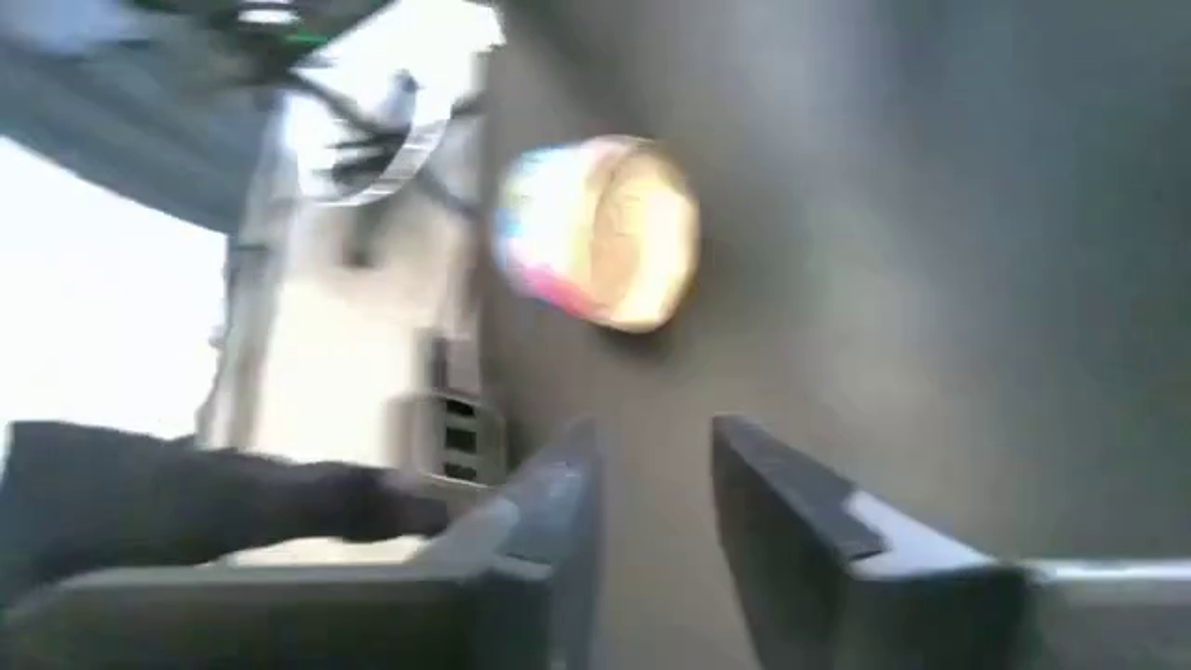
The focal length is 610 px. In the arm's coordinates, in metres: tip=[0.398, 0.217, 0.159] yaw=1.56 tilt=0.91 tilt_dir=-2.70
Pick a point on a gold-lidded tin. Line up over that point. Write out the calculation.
Gold-lidded tin: pixel (598, 213)
Where the gripper would land: (832, 531)
Offset right in the image ≈ -0.066 m
Offset up in the image ≈ 0.129 m
Image right, in the arm's axes = (cos(yaw), sin(yaw)) = (cos(1.56), sin(1.56)) = (0.011, 1.000)
Image up, in the arm's axes = (-sin(yaw), cos(yaw)) = (-1.000, 0.011)
Move = offset right * image right + offset up * image up = -0.066 * (0.011, 1.000) + 0.129 * (-1.000, 0.011) = (-0.130, -0.065) m
Target = tip + move = (0.398, 0.217) + (-0.130, -0.065) = (0.268, 0.152) m
Length of the move = sqrt((-0.130)^2 + (-0.065)^2) = 0.145 m
Lined up already (within 0.02 m)? 0.145 >= 0.02, so no
